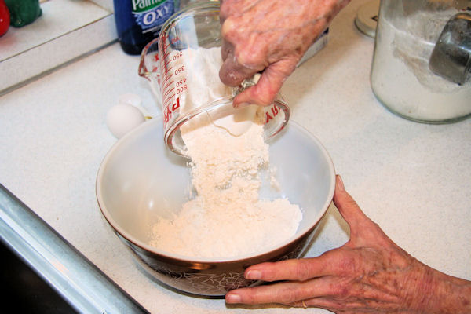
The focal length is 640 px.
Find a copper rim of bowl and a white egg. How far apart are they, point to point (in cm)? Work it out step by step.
Copper rim of bowl: pixel (194, 258), depth: about 57.0 cm
White egg: pixel (123, 118), depth: about 79.5 cm
Gap in the image plane: about 17.2 cm
Depth gap = 79.5 - 57.0 = 22.5 cm
Straight-line distance = sqrt(gap in the image plane^2 + depth gap^2) = sqrt(17.2^2 + 22.5^2) = 28.3 cm
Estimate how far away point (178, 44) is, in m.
0.699
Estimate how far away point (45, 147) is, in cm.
82.1
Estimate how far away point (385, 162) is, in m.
0.792
